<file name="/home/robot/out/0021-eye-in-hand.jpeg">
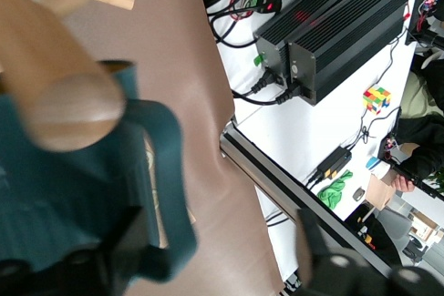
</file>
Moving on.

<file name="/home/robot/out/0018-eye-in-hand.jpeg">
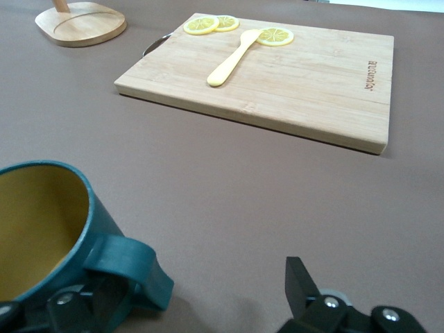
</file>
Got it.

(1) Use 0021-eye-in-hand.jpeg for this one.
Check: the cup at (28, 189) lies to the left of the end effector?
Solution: Yep.
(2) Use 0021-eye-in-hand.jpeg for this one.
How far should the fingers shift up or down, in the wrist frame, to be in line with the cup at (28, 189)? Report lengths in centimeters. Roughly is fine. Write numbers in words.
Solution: Up three centimetres.
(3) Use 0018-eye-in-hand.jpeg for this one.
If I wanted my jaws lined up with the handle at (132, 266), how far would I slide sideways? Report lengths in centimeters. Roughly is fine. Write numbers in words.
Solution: Left three centimetres.
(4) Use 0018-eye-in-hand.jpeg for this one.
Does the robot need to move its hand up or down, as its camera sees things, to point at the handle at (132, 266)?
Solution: Up.
